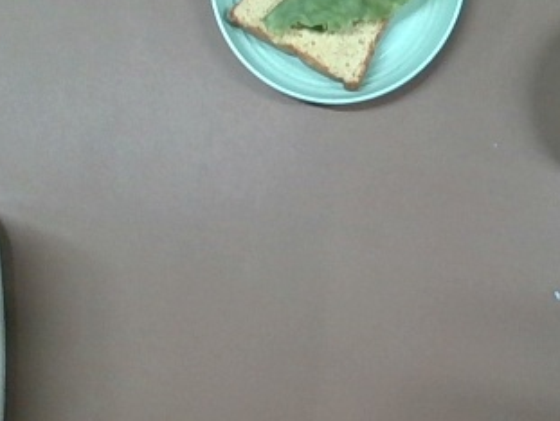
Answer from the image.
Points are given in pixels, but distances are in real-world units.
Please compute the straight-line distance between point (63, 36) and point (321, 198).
~25.3 centimetres
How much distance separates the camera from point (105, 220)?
~60.2 centimetres
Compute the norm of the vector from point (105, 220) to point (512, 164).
~34.0 centimetres
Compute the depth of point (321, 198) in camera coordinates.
~57.9 centimetres
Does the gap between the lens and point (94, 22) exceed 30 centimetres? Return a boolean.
true
